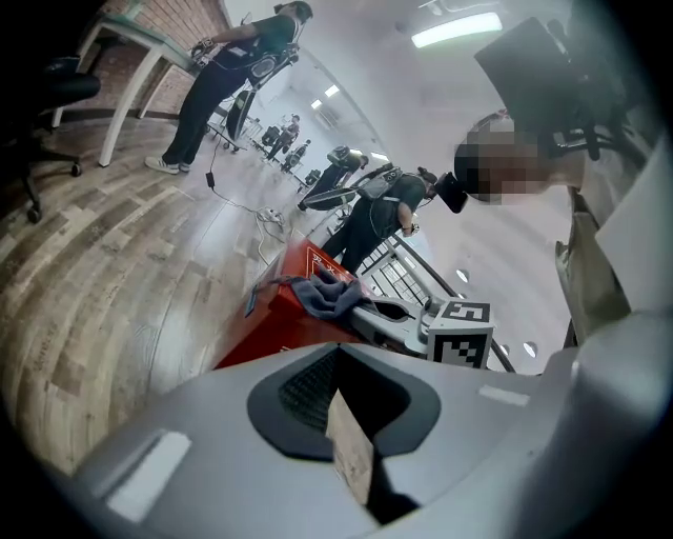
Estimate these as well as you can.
depth of the surface at (289, 347) (mm) = 238
the surface at (280, 323) range from camera (mm) = 207
the surface at (341, 183) range from camera (mm) = 2785
depth to the surface at (188, 227) (mm) = 707
the surface at (429, 313) to the surface at (323, 328) dist (mm) = 151
